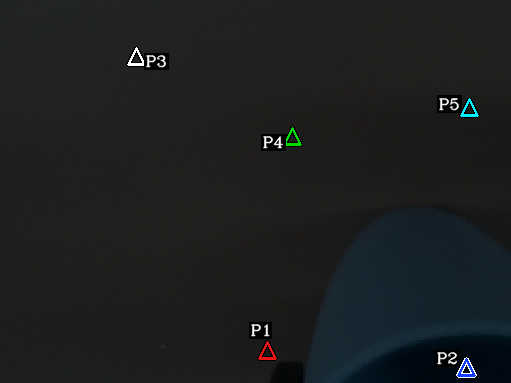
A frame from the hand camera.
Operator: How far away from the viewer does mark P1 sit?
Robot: 9.4 inches
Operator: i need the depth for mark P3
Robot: 8.4 inches
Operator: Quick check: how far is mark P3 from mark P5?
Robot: 4.7 inches
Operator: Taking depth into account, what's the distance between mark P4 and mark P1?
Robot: 3.5 inches
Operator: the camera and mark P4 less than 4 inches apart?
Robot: no
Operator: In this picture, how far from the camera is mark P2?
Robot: 8.0 inches
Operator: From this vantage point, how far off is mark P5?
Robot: 7.9 inches
